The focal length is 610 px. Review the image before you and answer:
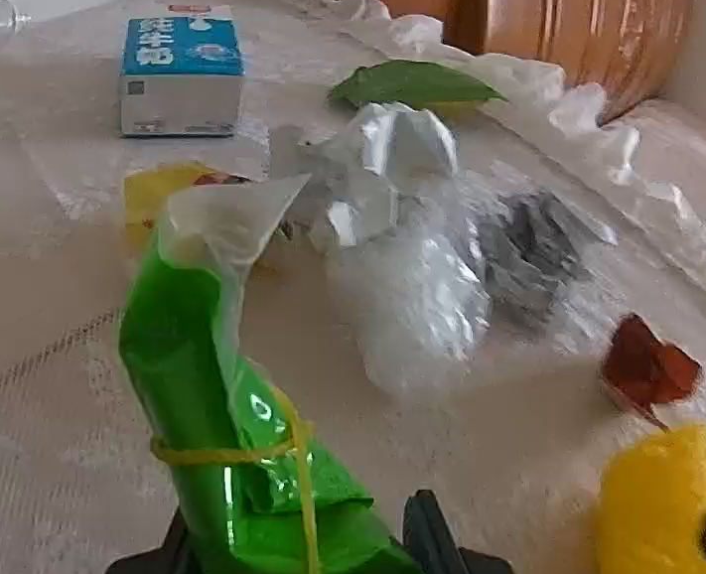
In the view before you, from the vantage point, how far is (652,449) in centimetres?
19.6

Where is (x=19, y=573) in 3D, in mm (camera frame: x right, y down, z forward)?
(-101, 85, 151)

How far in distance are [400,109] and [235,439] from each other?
168 millimetres

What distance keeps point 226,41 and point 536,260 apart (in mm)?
202

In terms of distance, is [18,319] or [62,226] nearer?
[18,319]

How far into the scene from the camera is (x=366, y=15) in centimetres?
48.5

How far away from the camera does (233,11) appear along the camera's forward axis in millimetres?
457

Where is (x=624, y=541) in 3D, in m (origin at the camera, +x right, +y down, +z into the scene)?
(0.095, 0.084, 0.182)

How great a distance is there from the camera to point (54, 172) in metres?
0.27

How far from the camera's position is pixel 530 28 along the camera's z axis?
0.68 meters

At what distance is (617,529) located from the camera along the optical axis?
7.35 inches

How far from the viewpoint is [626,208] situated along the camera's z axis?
0.37 meters

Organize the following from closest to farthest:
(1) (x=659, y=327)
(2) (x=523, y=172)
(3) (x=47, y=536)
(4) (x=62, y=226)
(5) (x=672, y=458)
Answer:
(3) (x=47, y=536) < (5) (x=672, y=458) < (4) (x=62, y=226) < (1) (x=659, y=327) < (2) (x=523, y=172)

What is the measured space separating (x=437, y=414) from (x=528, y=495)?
4.8 cm

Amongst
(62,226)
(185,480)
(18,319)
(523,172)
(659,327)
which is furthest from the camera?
(523,172)

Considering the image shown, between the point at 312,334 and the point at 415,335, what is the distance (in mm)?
55

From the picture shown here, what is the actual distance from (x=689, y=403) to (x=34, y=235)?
324 mm

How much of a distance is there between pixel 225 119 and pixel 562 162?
0.22 meters

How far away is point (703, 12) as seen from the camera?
1.45 meters

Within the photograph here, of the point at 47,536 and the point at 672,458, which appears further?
the point at 672,458

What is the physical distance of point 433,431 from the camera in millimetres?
227

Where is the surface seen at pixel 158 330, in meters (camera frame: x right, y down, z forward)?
(-0.030, 0.006, 0.091)
